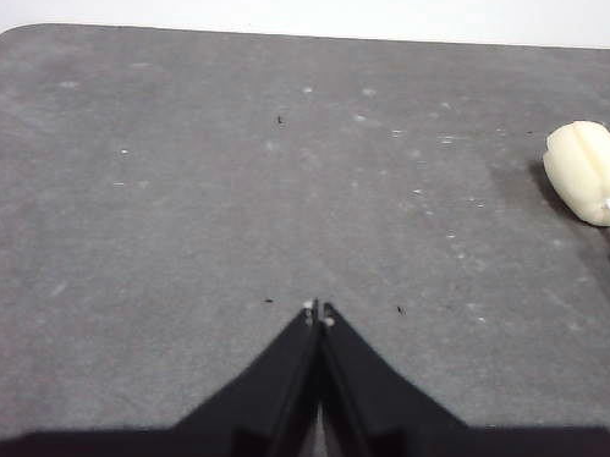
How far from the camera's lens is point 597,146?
38.4cm

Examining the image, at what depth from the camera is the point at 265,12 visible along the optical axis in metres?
0.693

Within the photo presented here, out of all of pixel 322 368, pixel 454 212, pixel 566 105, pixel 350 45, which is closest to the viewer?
pixel 322 368

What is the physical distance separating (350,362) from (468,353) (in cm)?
19.8

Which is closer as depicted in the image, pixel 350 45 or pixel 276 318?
pixel 276 318

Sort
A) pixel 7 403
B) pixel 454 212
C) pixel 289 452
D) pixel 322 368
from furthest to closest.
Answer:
pixel 454 212, pixel 7 403, pixel 322 368, pixel 289 452

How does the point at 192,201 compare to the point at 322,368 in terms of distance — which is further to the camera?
the point at 192,201

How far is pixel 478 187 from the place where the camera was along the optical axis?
421 mm

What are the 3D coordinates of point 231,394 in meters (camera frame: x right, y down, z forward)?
(-0.012, 0.026, 0.090)

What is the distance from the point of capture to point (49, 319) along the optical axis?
28.7 cm

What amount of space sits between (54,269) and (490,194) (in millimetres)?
300

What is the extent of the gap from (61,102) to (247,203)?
236 mm

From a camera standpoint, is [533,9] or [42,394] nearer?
[42,394]

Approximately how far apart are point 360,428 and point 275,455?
0.013 metres

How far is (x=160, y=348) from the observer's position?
0.274 metres

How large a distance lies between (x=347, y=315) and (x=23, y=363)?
158 millimetres

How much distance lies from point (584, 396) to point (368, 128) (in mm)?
301

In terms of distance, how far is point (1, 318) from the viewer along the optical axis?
28.6cm

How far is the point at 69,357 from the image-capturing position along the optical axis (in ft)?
0.878

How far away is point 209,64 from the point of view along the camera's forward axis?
608 millimetres

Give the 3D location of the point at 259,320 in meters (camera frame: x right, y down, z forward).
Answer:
(-0.023, 0.048, 0.291)

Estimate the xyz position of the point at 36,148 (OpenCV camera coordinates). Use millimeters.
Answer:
(-205, -61, 429)

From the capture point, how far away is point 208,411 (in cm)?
8.5
